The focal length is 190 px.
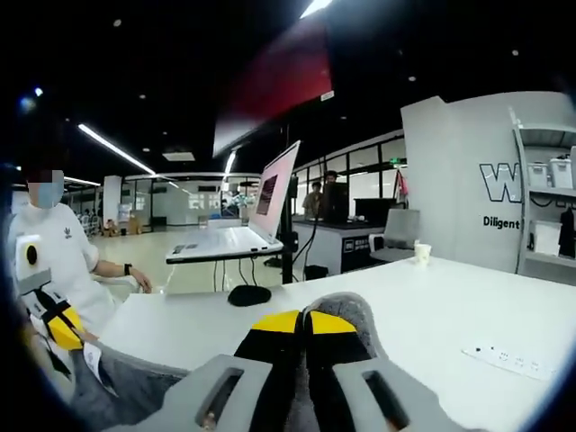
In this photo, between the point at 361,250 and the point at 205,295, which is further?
the point at 361,250

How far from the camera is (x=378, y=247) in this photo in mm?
2128

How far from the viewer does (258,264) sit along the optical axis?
330.2 centimetres

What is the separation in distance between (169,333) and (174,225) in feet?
19.416

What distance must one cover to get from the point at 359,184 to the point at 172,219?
5.373m

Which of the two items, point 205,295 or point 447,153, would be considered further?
point 447,153

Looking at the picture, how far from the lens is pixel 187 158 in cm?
474.3

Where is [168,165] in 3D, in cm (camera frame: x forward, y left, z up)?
(474.3, 403.0, 189.1)

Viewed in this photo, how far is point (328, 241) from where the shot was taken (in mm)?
2329

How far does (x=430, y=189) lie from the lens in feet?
6.594

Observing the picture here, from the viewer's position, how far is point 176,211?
4.952m

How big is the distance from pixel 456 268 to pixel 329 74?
80.5cm

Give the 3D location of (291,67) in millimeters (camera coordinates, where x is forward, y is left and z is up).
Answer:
(347, 16, 386)

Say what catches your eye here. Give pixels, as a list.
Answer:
- power strip (508, 357)

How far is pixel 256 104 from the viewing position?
0.459 m

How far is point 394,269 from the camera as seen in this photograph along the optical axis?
63.5 centimetres

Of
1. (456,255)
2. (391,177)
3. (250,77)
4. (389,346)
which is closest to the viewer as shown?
(389,346)

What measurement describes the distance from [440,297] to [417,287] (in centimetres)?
9.1
